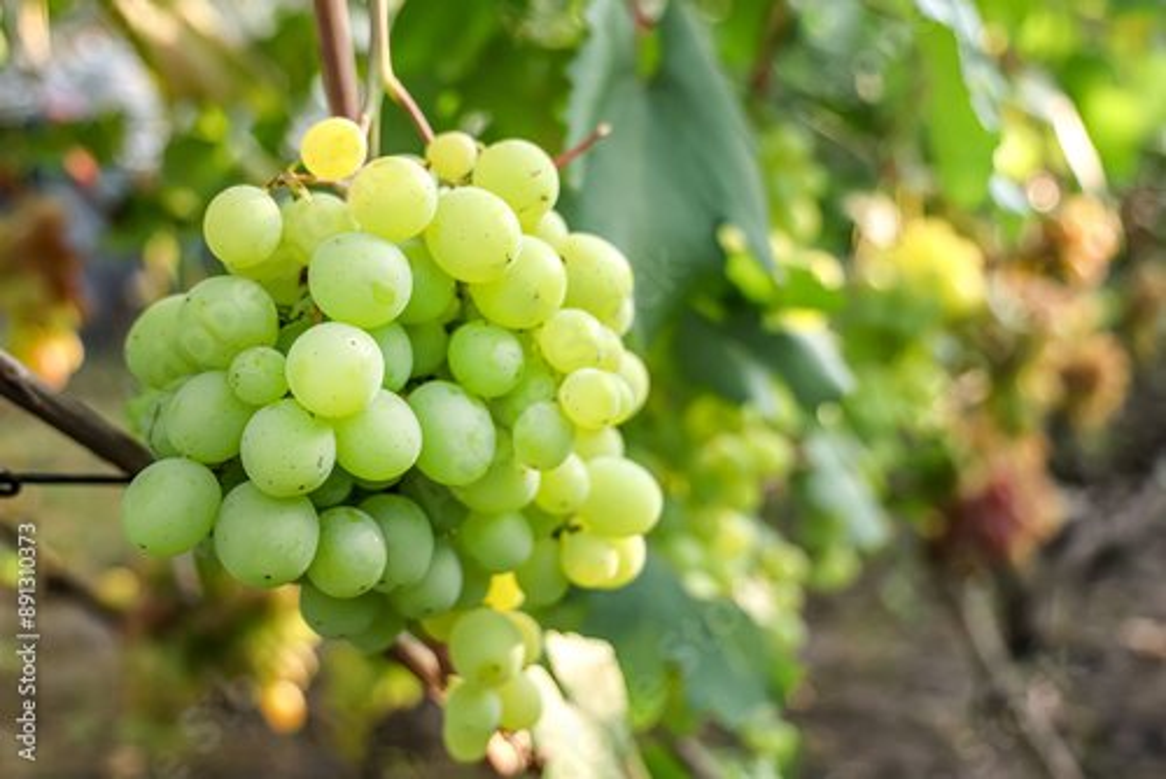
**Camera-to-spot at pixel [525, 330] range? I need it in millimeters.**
339 millimeters

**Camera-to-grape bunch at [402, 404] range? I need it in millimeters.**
309 millimeters

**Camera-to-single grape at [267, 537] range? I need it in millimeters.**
299 millimeters

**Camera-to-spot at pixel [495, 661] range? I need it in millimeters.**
346 millimeters

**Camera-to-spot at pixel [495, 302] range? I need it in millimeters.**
327 millimeters

